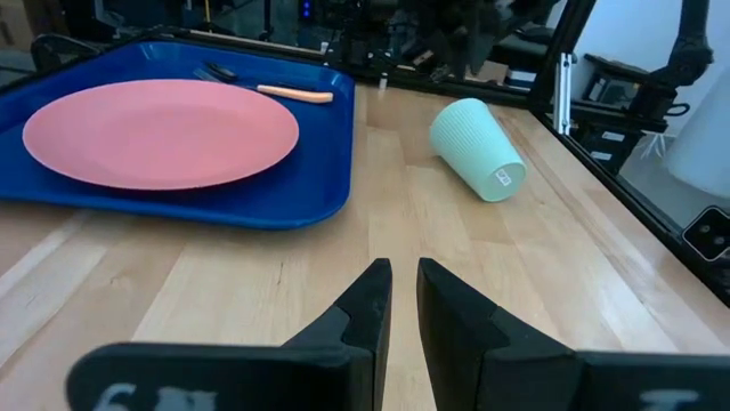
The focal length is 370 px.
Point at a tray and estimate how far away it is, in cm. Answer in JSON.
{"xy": [285, 199], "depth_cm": 35.8}
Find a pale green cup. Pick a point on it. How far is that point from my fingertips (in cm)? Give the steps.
Where the fingertips would meet: at (402, 274), depth ≈ 11.0 cm
Pale green cup: at (470, 140), depth ≈ 40.6 cm
Ahead = object depth - fingertip depth = 40.6 - 11.0 = 29.6 cm
Right of the fingertips ≈ 10.2 cm
Down from the fingertips ≈ -9.4 cm
Total distance = sqrt(ahead^2 + right^2 + down^2) = sqrt(29.6^2 + 10.2^2 + (-9.4)^2) = 32.7 cm
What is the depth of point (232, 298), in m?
0.255
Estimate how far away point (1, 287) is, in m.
0.231
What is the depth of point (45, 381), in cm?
19.1
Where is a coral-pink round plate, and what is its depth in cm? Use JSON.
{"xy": [148, 135], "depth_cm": 40.1}
